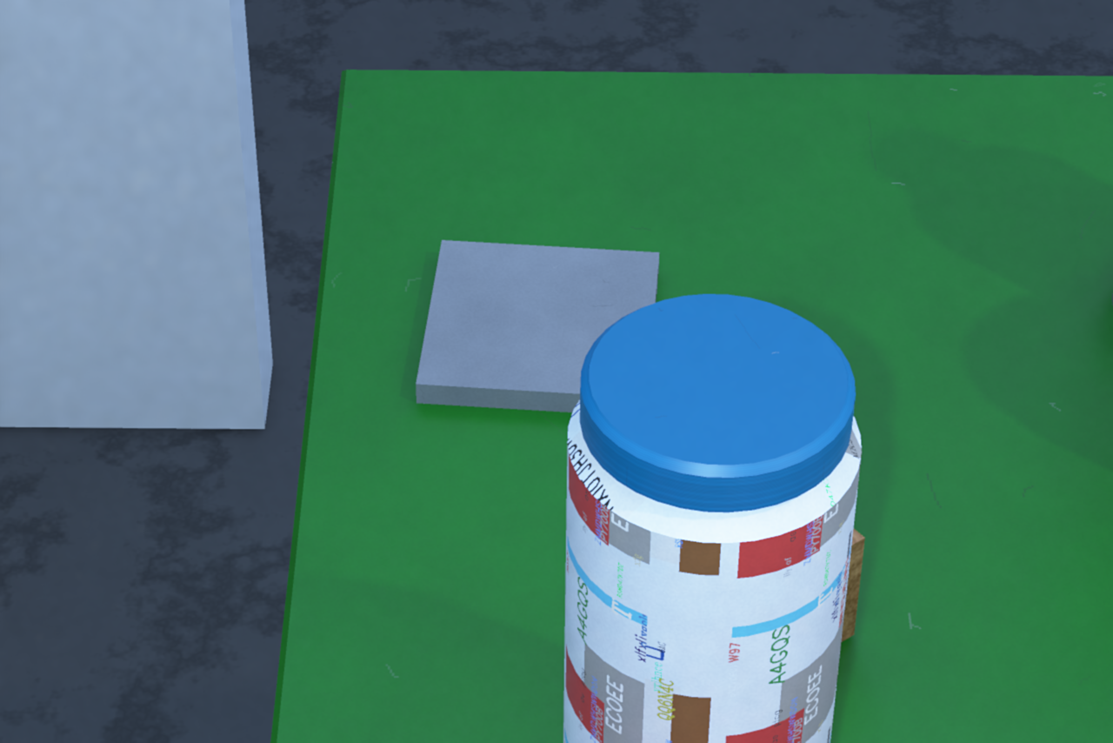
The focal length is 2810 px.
Q1. Depth reading at the spot at pixel (701, 586), in meters?
A1. 0.655 m

Q2. How far away does the tile at (523, 321) sit from the point where this was shot, in meters?
A2. 0.897 m

Q3. What's the range from the camera to the jar at (708, 526), in meters?
A3. 0.646 m

Q4. Depth of the spot at pixel (403, 363) from the viewer, in meters?
A4. 0.894 m

Q5. Is it the spot at pixel (680, 641) or the spot at pixel (889, 355) that's farther from the camera?
A5. The spot at pixel (889, 355)

Q6. Is it the spot at pixel (599, 700) or the spot at pixel (910, 574) that's farther from the camera?
A6. The spot at pixel (910, 574)

Q7. Check whether the distance from the camera to the spot at pixel (974, 222) is below 0.39 m. Answer yes or no.
A7. No

Q8. need distance the tile at (523, 321) to the jar at (708, 526)
Give it in meters.
A8. 0.261 m

